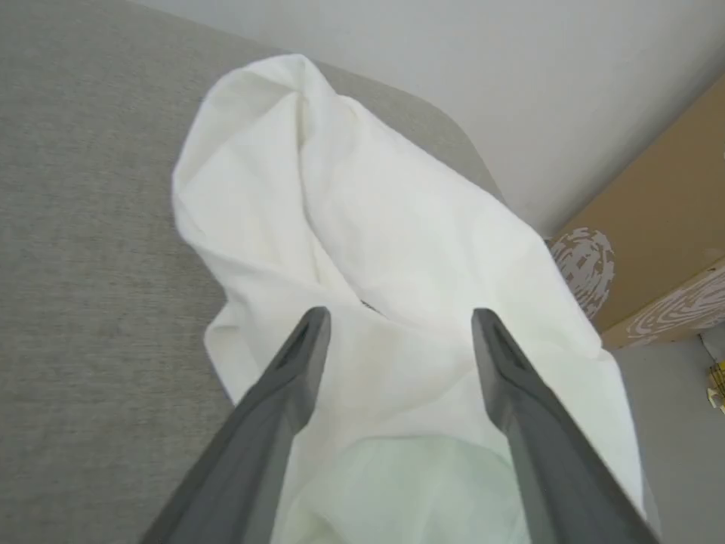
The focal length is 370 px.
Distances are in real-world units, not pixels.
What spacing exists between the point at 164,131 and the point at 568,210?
824 mm

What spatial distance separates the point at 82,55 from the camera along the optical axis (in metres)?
0.251

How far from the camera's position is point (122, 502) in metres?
0.123

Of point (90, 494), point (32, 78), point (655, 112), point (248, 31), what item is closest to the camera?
point (90, 494)

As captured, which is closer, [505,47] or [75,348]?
[75,348]

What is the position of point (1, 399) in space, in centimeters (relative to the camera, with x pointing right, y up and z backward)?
(-11.8, -4.2, -12.8)

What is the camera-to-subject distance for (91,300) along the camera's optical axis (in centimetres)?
15.3

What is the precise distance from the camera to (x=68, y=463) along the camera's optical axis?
0.124 meters

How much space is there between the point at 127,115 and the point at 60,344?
14.5 cm

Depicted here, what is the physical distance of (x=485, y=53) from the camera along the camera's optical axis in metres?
0.503

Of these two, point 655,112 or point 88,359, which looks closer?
point 88,359

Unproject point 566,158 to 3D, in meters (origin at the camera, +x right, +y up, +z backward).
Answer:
(0.393, 0.220, -0.675)

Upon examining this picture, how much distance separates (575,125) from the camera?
61.5 centimetres

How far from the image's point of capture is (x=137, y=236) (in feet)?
0.577

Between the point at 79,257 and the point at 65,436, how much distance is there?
7.1 cm

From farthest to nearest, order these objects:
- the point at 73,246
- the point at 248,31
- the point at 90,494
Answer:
the point at 248,31 > the point at 73,246 > the point at 90,494

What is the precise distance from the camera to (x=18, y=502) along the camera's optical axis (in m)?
0.115

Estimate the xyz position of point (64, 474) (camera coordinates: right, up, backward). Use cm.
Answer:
(-9.4, -6.4, -12.2)

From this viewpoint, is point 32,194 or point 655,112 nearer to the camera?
point 32,194

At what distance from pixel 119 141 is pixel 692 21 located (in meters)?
0.732

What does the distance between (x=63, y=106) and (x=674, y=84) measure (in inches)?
31.77

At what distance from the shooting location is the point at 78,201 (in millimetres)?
177

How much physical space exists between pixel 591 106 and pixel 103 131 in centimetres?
68.2
